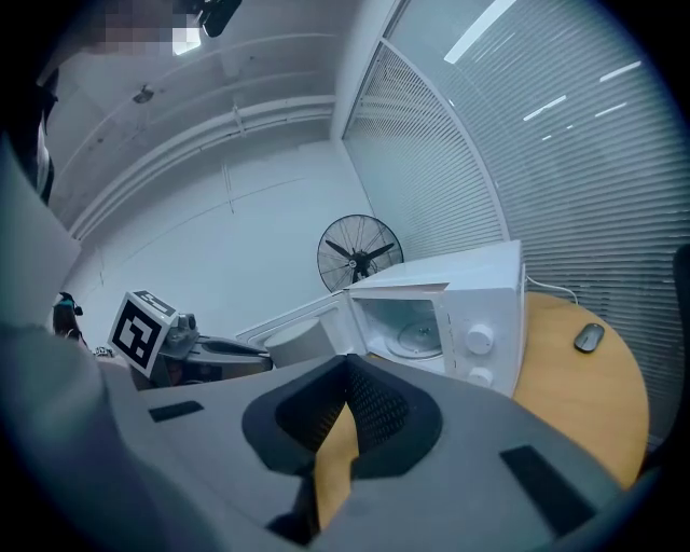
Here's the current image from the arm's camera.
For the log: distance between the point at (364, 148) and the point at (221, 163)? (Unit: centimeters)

167.7 cm

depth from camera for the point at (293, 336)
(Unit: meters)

0.180 m

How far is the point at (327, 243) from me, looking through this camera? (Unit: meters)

1.400 m

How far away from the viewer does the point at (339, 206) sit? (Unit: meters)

1.652 m

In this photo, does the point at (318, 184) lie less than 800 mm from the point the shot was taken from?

Nope

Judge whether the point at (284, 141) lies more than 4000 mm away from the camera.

Nope

